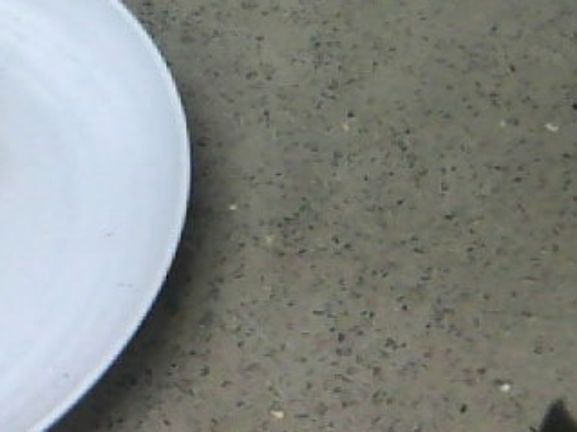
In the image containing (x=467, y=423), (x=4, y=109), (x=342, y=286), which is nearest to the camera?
(x=467, y=423)

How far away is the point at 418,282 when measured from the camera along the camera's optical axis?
284mm

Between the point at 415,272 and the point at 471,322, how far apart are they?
24mm

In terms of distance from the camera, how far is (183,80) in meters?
0.324

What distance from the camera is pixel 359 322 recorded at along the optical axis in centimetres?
27.4

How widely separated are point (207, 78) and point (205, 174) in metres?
0.043

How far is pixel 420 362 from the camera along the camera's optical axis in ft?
0.878

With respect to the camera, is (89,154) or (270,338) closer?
(270,338)

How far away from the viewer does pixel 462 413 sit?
0.852ft

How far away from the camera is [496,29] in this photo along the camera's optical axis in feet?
1.155

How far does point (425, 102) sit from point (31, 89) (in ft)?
0.458

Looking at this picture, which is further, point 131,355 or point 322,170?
point 322,170

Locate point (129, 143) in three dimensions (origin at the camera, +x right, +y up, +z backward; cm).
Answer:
(-5.2, 2.3, -28.8)

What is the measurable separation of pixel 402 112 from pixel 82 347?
146mm

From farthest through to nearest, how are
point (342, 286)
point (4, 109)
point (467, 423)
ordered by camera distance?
point (4, 109) > point (342, 286) > point (467, 423)

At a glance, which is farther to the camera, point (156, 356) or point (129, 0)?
point (129, 0)

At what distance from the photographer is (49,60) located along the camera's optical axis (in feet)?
1.020

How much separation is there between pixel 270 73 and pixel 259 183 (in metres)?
0.050

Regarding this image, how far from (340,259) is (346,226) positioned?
13 mm

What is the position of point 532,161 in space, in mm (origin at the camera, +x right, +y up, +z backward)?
(84, 18, -316)

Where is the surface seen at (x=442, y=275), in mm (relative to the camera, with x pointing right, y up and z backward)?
(49, -19, -286)

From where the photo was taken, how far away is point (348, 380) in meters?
0.262

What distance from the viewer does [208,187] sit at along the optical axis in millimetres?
299
